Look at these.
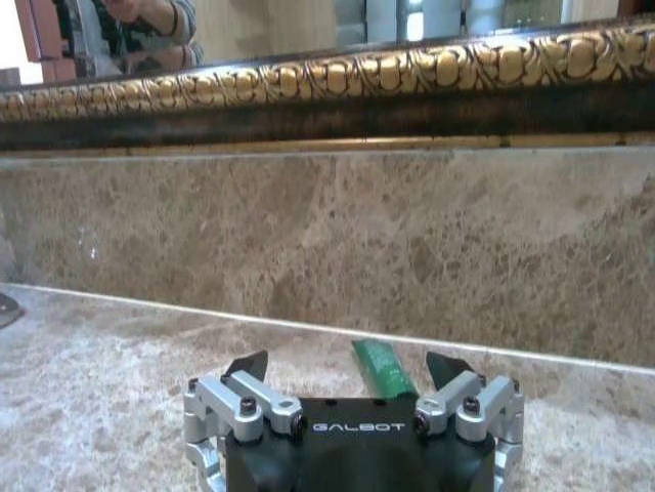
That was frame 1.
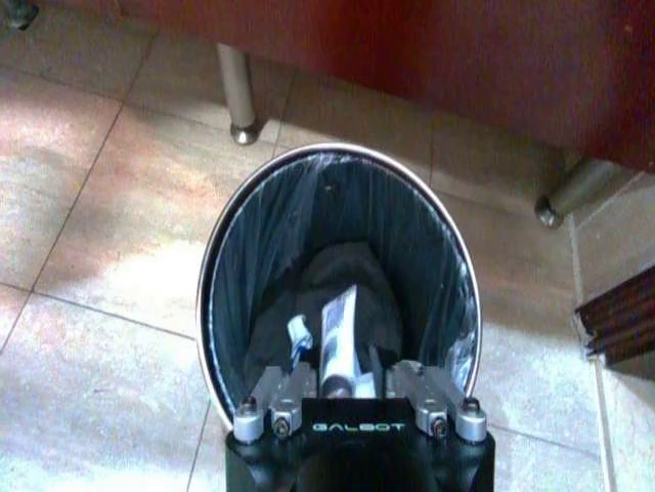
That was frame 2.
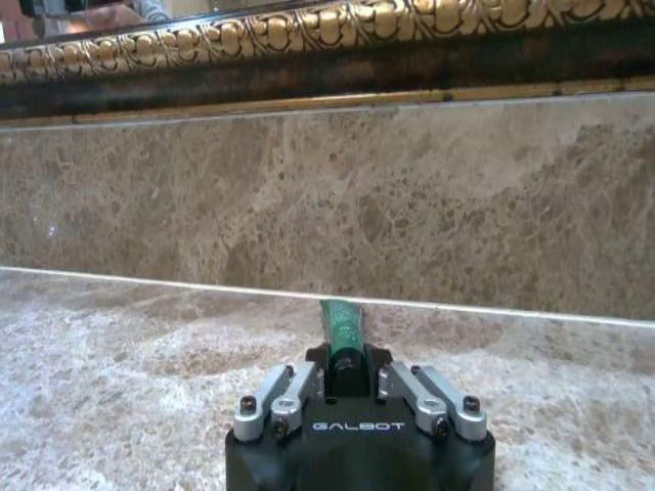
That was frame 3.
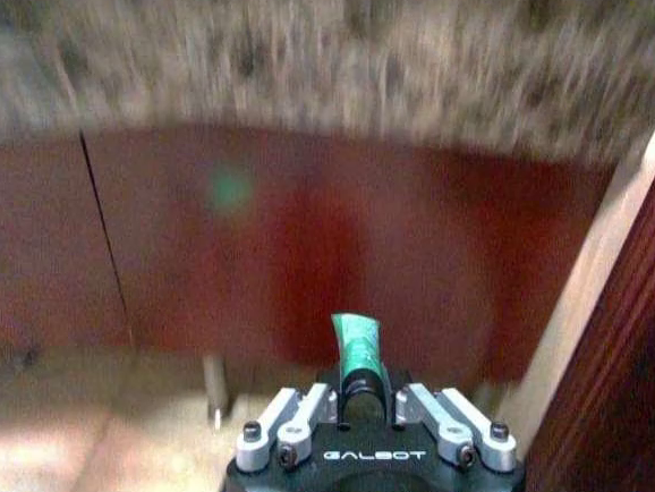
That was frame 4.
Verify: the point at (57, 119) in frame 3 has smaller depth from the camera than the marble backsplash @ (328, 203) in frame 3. no
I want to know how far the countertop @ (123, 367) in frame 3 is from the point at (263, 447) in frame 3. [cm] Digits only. 18.2
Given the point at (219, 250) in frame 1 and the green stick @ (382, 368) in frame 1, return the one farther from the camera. point at (219, 250) in frame 1
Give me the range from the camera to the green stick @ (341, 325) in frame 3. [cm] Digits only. 23.0
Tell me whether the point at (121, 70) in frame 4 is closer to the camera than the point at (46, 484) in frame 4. yes
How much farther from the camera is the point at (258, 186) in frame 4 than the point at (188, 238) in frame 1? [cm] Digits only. 22.0
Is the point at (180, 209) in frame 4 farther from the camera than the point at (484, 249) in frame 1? yes
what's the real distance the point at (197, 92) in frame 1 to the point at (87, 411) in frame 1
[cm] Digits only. 20.6
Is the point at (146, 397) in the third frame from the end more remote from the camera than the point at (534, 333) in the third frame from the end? no
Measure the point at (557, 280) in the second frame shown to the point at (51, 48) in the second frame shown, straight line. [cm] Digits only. 105.9
